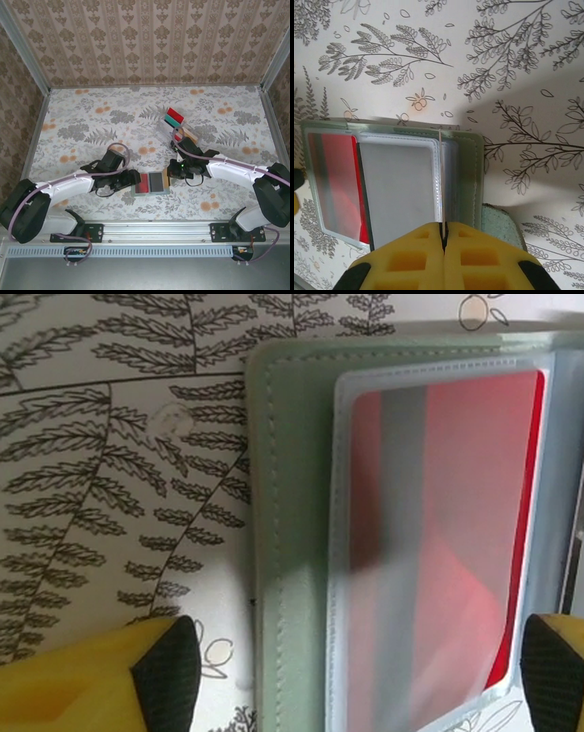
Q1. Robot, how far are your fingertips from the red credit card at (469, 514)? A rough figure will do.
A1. 4 cm.

